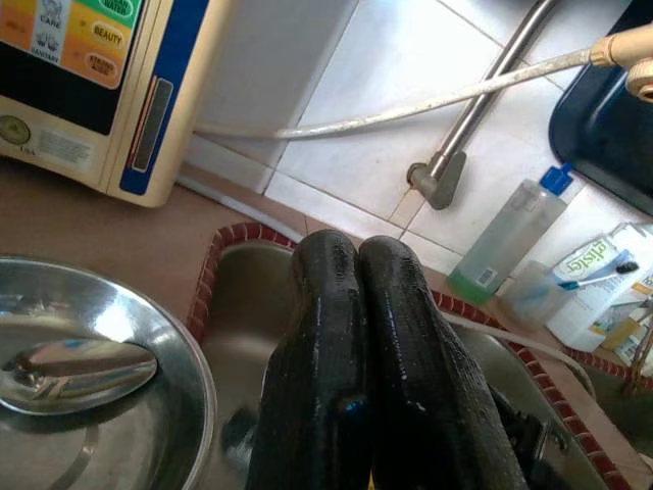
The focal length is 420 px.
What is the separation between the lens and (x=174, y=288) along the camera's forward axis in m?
0.29

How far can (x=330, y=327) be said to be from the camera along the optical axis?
6.5cm

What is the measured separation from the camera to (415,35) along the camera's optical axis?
1.444ft

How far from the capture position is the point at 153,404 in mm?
214

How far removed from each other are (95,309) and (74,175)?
120 millimetres

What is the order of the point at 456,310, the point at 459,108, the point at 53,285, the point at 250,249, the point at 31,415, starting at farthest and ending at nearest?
the point at 456,310 > the point at 459,108 > the point at 250,249 > the point at 53,285 > the point at 31,415

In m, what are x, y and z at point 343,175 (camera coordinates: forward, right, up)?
(0.503, 0.017, 0.085)

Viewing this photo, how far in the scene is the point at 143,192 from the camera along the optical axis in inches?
12.06

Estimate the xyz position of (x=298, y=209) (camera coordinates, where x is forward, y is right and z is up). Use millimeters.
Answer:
(516, -39, 43)

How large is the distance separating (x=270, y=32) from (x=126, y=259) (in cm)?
27.2

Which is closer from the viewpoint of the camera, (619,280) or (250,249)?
(250,249)

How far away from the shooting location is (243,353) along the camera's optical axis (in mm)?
462

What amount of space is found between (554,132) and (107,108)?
496mm

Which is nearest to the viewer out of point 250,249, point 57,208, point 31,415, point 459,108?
point 31,415

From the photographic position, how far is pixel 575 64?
33.4cm

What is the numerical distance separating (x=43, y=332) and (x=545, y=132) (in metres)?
0.56

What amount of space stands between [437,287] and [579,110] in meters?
0.27

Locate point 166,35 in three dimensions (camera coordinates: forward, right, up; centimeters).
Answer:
(25.6, -10.3, 13.2)

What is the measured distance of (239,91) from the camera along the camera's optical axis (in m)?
0.44

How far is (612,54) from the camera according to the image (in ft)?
0.99

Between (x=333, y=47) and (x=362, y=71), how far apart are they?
1.63 inches

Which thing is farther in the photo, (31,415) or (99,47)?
(99,47)

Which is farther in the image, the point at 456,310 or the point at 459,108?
the point at 456,310
